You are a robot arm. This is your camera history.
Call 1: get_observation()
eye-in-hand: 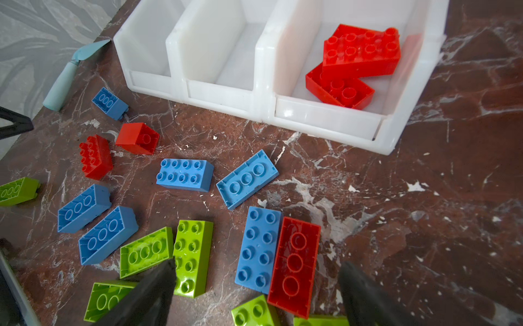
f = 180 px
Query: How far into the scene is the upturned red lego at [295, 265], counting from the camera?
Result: Somewhere near 15.2 cm.
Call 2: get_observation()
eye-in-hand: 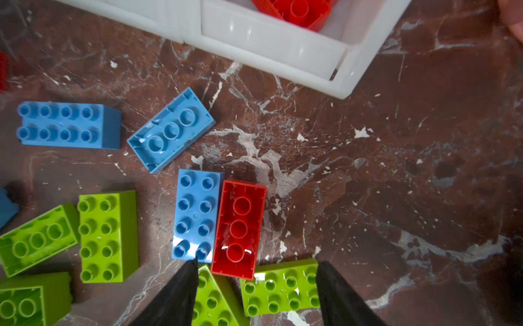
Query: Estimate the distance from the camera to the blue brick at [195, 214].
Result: 13.8 cm.
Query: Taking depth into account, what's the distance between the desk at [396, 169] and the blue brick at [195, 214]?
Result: I'd say 16.6 cm.
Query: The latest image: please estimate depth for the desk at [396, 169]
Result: It's 15.2 cm away.
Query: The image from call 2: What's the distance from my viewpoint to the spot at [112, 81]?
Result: I'd say 16.0 cm.
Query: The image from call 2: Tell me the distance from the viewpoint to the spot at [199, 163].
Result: Roughly 15.8 cm from the viewpoint.
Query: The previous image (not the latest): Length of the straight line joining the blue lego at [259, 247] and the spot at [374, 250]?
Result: My estimate is 9.8 cm.
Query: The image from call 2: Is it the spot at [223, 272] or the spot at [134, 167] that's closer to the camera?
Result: It looks like the spot at [223, 272] is nearer.
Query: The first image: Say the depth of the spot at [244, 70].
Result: About 26.8 cm from the camera.
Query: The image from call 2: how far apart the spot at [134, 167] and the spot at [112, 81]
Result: It comes to 7.2 cm.
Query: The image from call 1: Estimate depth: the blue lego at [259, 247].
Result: Depth: 16.5 cm.
